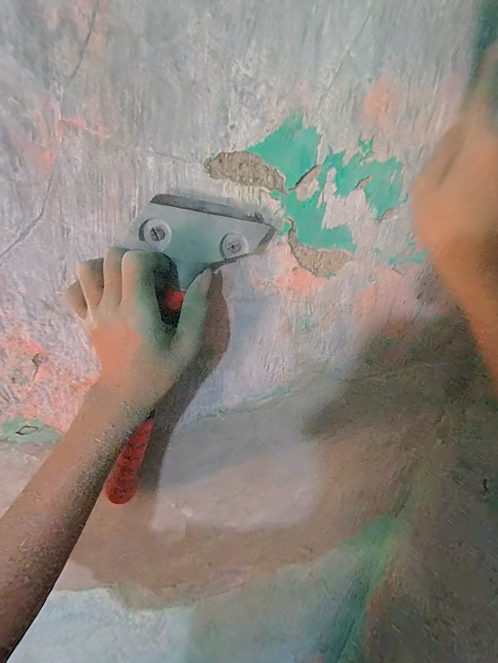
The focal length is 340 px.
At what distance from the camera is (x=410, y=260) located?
32.7 cm

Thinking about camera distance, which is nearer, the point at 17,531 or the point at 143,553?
the point at 17,531

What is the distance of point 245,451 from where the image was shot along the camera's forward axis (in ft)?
1.329

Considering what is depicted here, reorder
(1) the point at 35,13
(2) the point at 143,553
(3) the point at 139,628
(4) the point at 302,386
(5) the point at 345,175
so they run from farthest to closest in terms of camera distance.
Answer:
(3) the point at 139,628
(2) the point at 143,553
(4) the point at 302,386
(5) the point at 345,175
(1) the point at 35,13

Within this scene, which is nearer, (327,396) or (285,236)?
(285,236)

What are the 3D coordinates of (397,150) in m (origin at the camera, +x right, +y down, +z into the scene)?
(0.122, -0.149, 0.275)

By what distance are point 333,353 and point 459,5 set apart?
29.0 cm

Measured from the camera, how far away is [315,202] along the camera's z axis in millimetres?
282

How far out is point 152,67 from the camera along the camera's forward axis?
0.719 ft

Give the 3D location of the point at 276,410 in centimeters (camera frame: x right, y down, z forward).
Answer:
(3.2, 9.2, 38.6)

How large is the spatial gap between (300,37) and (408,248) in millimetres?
193

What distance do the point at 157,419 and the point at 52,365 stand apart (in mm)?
109

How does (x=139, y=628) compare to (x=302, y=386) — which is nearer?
(x=302, y=386)

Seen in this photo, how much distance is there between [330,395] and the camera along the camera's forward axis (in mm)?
392

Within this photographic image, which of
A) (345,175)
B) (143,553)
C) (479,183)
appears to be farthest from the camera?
(143,553)

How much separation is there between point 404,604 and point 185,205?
0.692 m

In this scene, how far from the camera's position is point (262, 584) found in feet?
1.840

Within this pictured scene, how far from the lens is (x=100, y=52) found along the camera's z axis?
21.0 cm

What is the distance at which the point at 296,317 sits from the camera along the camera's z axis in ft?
1.091

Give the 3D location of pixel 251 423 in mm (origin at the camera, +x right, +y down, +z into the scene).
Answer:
(3, 107, 387)

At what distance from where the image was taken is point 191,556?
1.599 ft

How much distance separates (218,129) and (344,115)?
0.098 m

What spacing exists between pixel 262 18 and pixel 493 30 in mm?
172
